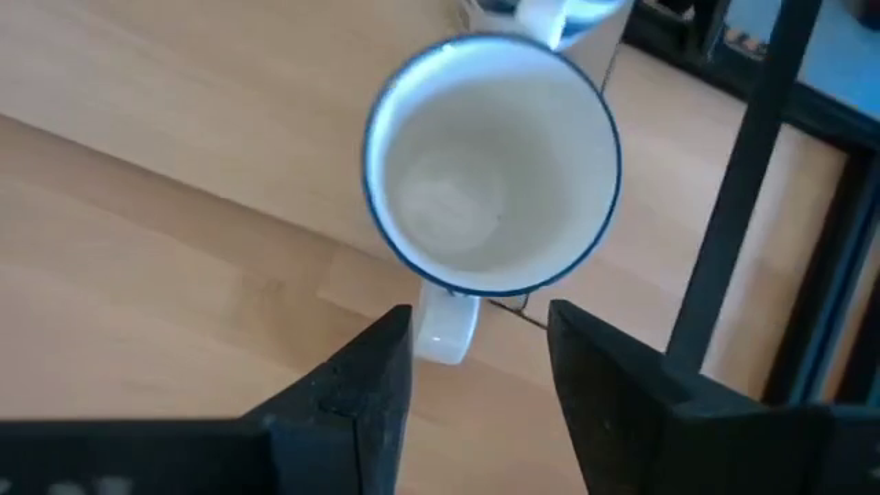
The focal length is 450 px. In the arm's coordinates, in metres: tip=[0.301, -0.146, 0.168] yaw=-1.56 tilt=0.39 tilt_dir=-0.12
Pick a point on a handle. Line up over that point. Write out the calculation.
Handle: pixel (447, 327)
Going straight down, the gripper lands at: (464, 306)
Gap right in the image ≈ -0.005 m
Gap up in the image ≈ -0.007 m
Image right, in the arm's axes = (cos(yaw), sin(yaw)) = (cos(-1.56), sin(-1.56)) = (0.011, -1.000)
Image up, in the arm's axes = (-sin(yaw), cos(yaw)) = (1.000, 0.011)
Move = gap right * image right + gap up * image up = -0.005 * (0.011, -1.000) + (-0.007) * (1.000, 0.011) = (-0.007, 0.005) m
Target = tip + move = (0.301, -0.146) + (-0.007, 0.005) = (0.294, -0.141) m
Distance to move = sqrt((-0.007)^2 + 0.005^2) = 0.009 m
Lined up before moving (within 0.02 m)? 0.009 < 0.02, so yes
